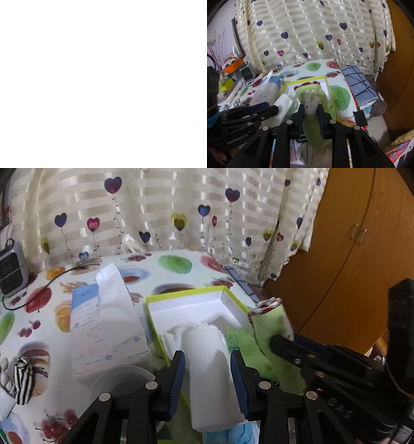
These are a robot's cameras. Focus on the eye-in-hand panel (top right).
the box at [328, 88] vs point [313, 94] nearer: point [313, 94]
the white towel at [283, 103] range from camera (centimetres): 15.9
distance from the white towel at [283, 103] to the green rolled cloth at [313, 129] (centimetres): 8.5
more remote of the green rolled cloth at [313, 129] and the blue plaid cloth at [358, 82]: blue plaid cloth
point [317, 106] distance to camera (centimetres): 11.4
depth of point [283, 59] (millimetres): 589
